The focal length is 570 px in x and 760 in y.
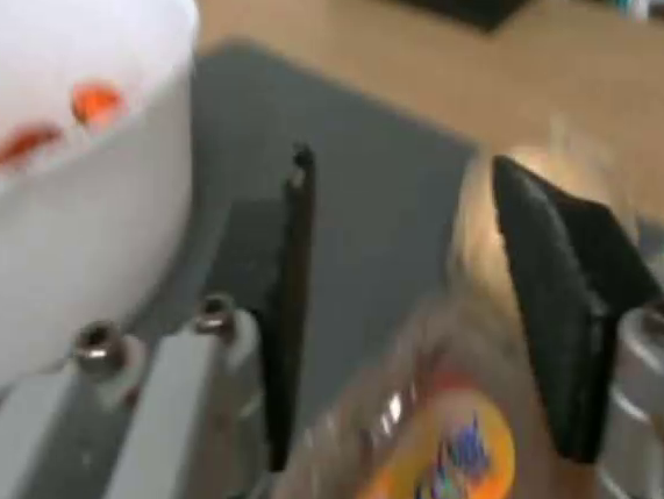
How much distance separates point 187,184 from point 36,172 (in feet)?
0.376

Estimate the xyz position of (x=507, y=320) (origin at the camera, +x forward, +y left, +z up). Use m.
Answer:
(0.259, -0.081, -0.024)

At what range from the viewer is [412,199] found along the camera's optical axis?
34.3 centimetres

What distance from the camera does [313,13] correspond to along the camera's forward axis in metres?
0.539

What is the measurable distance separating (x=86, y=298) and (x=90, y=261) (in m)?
0.016

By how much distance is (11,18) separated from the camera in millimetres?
372

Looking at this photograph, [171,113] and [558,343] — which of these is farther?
[171,113]

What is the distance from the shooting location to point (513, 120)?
0.396 meters

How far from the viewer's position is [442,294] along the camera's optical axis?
293mm

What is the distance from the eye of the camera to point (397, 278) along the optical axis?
303 millimetres

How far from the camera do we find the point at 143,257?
0.946 ft

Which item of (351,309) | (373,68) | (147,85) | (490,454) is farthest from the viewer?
(373,68)

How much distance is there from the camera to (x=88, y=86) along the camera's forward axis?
365 millimetres

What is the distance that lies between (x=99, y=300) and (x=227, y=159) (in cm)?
13.5

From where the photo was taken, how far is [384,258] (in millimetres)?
312

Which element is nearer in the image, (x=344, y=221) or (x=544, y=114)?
(x=344, y=221)

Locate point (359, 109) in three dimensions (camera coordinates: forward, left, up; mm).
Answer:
(416, -20, 79)

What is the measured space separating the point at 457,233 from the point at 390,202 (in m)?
0.069

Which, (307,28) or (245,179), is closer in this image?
(245,179)

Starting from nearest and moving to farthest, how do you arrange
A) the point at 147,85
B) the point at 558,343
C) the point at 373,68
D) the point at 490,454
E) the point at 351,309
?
the point at 558,343, the point at 490,454, the point at 351,309, the point at 147,85, the point at 373,68

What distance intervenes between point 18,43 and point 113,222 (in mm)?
185

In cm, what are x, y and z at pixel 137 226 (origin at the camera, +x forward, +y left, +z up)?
(27.5, 9.3, 0.9)

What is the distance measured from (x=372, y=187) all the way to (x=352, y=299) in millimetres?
78
